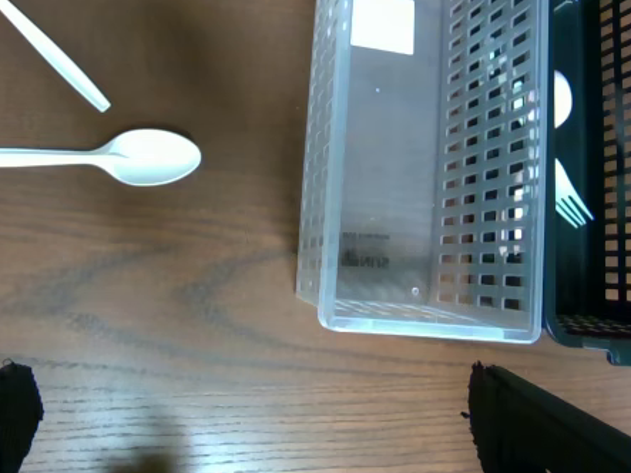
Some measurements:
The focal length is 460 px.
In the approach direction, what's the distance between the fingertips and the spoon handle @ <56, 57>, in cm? Approximately 24.6 cm.
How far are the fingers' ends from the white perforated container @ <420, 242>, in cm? Approximately 27.8 cm.
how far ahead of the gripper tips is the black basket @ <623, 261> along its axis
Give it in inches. That'd be 8.6 in.
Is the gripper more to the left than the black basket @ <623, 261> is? Yep
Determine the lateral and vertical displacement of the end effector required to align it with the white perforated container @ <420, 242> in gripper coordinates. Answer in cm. It's 12.7 cm right and 8.8 cm down.
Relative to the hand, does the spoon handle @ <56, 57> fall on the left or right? Should be left.
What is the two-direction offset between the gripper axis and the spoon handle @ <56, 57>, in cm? It's 12.5 cm left and 3.9 cm up in the gripper's frame.
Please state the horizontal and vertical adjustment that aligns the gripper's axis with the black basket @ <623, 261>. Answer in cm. Shift 27.4 cm right and 9.7 cm down.
